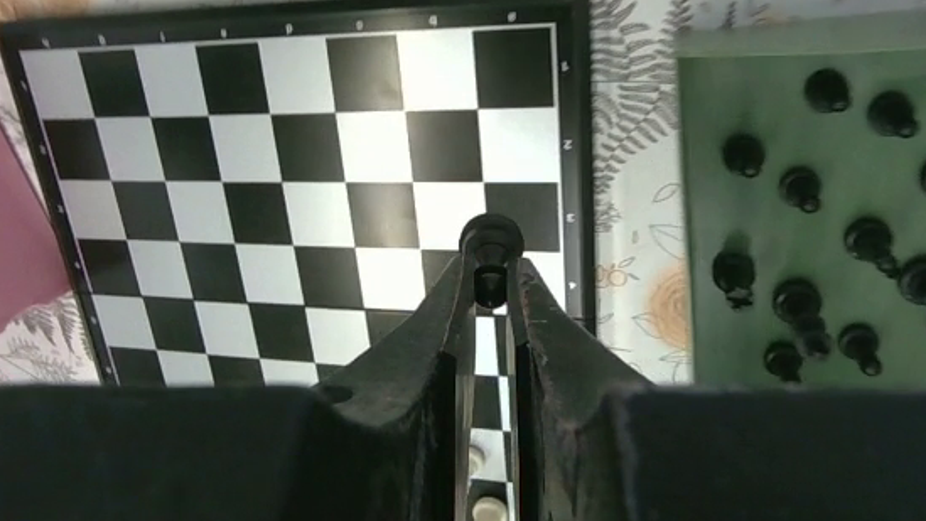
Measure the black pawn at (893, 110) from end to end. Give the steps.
Real span ~ 1.7 cm
Opposite edges: (893, 91), (893, 135)
Apparent span = 135 - 91 = 44 px
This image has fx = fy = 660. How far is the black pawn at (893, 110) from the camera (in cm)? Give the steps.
Distance = focal length * real span / apparent span = 660 * 1.7 / 44 = 25.5 cm
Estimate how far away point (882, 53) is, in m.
0.244
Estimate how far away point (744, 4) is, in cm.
25.1
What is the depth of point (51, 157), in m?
0.326
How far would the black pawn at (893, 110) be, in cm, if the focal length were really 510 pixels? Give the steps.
Distance = focal length * real span / apparent span = 510 * 1.7 / 44 = 19.7 cm
